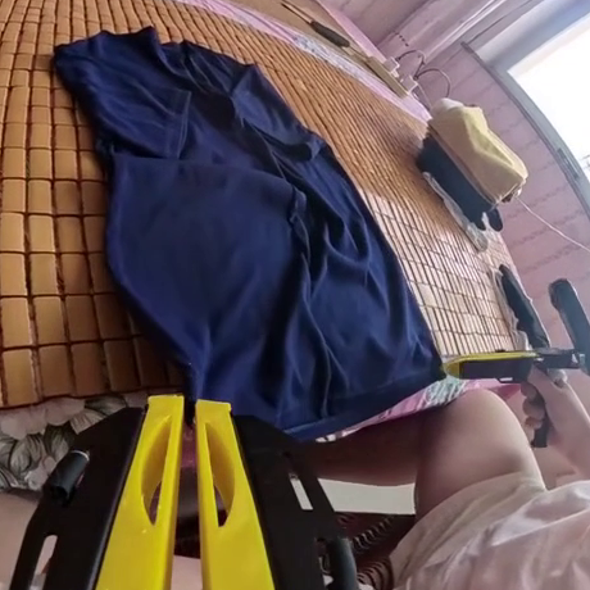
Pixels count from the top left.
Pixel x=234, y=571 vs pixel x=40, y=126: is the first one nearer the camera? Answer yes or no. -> yes
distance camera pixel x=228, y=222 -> approx. 333 mm
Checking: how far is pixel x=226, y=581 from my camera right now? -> approx. 53 mm
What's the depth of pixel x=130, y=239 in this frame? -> approx. 261 mm
